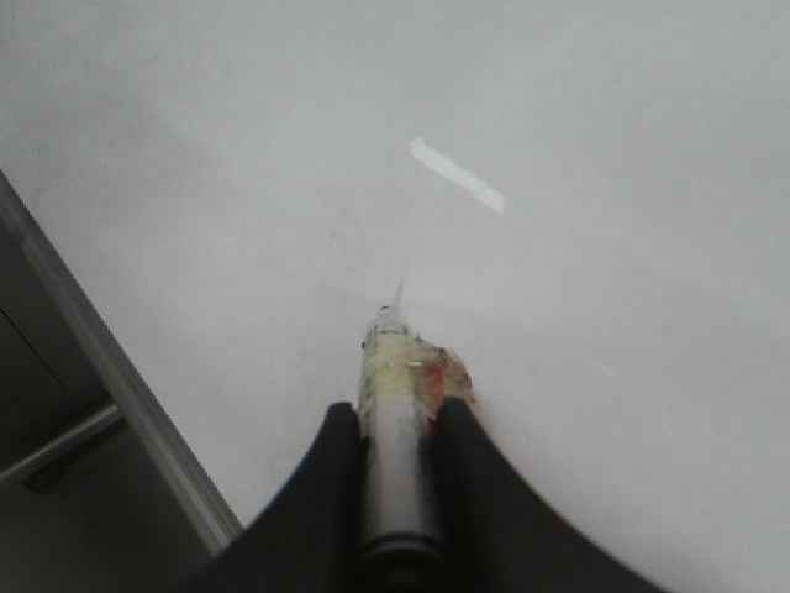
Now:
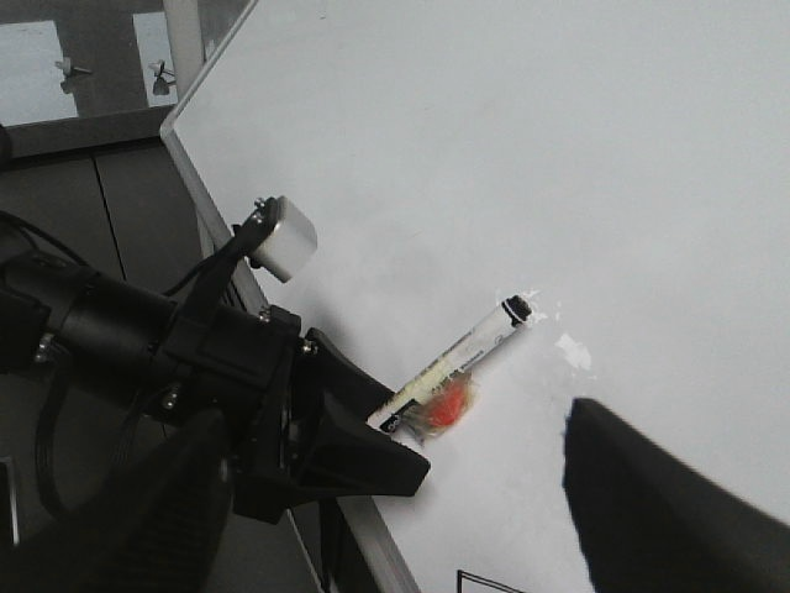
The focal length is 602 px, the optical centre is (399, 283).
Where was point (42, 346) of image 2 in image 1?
moved
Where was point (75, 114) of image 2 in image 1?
out of view
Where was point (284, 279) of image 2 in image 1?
moved
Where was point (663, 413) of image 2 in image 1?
[455, 217]
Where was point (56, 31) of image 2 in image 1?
out of view
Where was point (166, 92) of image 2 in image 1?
out of view
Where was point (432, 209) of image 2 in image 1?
[167, 22]
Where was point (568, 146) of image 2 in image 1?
out of view
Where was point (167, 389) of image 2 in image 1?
moved
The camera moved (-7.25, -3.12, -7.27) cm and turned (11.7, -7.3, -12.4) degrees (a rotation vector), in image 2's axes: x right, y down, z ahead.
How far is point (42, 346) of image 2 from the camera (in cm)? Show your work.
Match in image 1: it moved, so can't triangulate
Depth ≈ 24.8 cm
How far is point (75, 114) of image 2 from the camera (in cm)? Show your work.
Match in image 1: out of view, so can't triangulate
Depth ≈ 81.4 cm
